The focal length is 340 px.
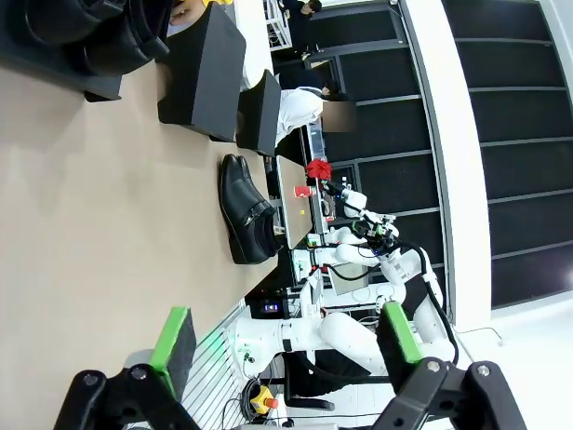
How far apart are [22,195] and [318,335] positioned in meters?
0.91

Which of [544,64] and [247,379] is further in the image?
[544,64]

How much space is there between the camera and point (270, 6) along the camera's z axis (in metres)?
3.55

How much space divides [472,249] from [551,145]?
2096mm

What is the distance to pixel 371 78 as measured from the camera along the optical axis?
4890 millimetres

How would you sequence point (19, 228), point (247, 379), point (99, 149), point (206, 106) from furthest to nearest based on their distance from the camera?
point (247, 379) > point (206, 106) > point (99, 149) > point (19, 228)

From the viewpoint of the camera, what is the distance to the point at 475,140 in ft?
13.91

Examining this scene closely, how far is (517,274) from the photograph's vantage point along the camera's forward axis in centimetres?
422.3

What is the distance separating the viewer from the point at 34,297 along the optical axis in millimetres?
253

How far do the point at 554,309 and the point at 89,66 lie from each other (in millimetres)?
5957

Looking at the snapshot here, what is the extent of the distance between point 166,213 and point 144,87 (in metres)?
0.21

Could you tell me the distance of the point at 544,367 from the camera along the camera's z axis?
2.97 m

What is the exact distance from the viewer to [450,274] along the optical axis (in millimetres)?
4573

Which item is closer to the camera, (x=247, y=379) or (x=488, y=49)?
(x=247, y=379)

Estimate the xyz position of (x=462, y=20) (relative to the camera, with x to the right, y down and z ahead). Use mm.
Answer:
(2702, -3009, 4071)

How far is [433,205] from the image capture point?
4.79 metres

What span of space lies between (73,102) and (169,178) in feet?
0.80

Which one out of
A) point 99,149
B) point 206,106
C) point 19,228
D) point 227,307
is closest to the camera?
point 19,228

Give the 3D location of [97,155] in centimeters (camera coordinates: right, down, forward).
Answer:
(-24.0, -7.5, 37.7)

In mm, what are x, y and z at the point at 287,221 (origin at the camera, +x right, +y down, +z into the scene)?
(9, 39, 2170)

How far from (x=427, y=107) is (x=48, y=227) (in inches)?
200.54

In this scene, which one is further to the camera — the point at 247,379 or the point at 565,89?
the point at 565,89

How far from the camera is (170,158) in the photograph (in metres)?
0.57
